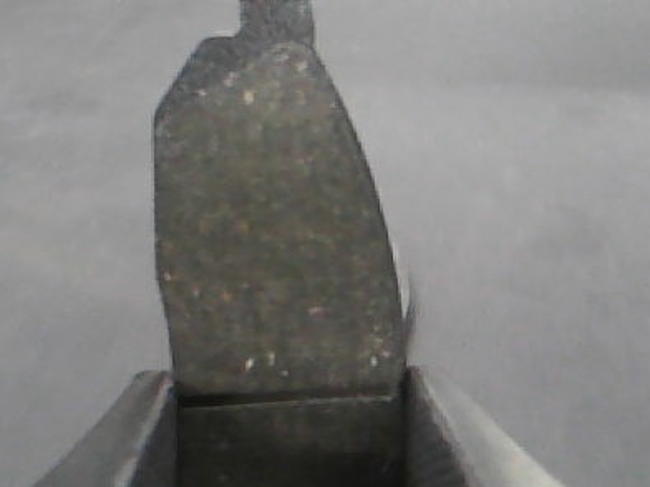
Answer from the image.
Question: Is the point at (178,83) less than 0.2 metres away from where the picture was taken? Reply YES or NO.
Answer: YES.

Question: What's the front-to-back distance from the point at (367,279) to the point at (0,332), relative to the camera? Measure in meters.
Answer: 0.367

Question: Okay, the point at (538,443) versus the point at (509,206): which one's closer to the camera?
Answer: point at (538,443)

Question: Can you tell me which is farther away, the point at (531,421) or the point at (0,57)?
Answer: point at (0,57)

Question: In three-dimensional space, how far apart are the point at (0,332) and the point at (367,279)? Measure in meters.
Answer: 0.421

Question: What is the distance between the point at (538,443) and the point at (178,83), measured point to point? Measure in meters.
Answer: 0.345

